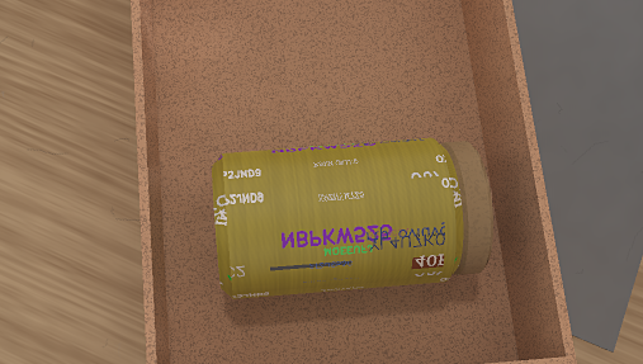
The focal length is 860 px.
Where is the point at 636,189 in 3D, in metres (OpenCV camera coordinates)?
(0.183, 0.004, 0.519)

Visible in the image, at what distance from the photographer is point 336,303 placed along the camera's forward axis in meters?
0.48

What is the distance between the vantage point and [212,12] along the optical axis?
1.708 ft

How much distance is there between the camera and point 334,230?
42.0 cm

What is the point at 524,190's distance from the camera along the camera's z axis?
0.45 meters

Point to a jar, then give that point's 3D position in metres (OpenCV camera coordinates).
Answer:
(350, 216), at (0.014, 0.016, 0.420)

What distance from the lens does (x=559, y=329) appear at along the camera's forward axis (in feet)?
1.38

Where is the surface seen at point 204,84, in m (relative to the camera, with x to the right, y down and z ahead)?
(-0.070, -0.058, 0.509)

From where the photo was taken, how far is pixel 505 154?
1.566 ft

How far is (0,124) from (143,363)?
0.538 ft

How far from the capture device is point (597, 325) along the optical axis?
498mm

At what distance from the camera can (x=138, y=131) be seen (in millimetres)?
425

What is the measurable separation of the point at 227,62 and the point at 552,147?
0.20 m
